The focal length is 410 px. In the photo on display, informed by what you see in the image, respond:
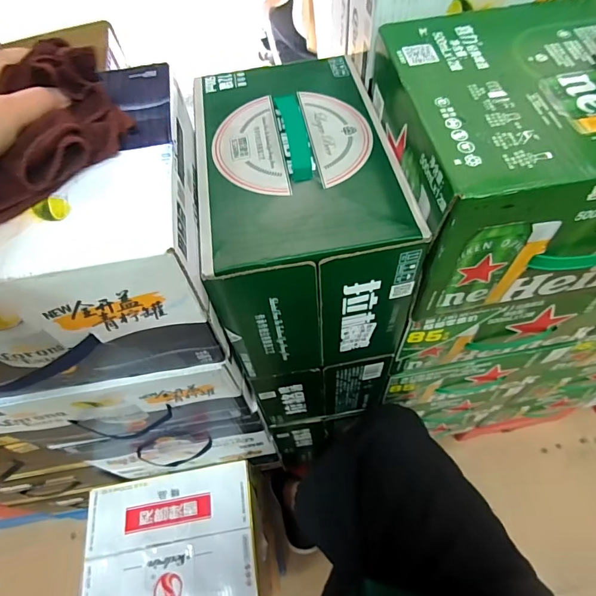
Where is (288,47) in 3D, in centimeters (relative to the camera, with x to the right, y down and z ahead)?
(-4.4, -120.2, 197.1)

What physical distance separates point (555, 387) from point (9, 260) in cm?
91.1

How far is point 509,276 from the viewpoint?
345mm

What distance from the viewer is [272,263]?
298mm

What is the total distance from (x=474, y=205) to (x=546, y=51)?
171 millimetres

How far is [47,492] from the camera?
75.9 centimetres

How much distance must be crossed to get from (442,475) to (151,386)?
0.362 metres

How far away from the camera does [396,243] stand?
30.5 cm

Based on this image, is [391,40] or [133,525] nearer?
[391,40]

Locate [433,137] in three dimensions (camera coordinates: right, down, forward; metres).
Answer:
(0.093, -0.110, 0.283)

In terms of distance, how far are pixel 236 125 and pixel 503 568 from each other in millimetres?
543

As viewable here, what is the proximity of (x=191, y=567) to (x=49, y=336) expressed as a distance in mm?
567

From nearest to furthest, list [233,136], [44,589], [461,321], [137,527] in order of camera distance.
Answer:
[233,136] → [461,321] → [137,527] → [44,589]

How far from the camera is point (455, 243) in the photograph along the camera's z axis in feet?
0.975

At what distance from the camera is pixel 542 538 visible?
106.7cm

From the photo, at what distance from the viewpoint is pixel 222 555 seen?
0.683 metres

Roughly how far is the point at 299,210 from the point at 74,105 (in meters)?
0.187

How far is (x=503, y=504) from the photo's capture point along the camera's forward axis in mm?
1128

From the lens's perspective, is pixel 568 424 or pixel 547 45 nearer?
pixel 547 45

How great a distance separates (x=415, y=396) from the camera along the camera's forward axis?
2.123ft

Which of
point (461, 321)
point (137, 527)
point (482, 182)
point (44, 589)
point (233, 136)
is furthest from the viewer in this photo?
point (44, 589)

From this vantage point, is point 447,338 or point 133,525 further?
point 133,525

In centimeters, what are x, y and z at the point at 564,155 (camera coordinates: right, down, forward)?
(17.4, -9.3, 26.8)
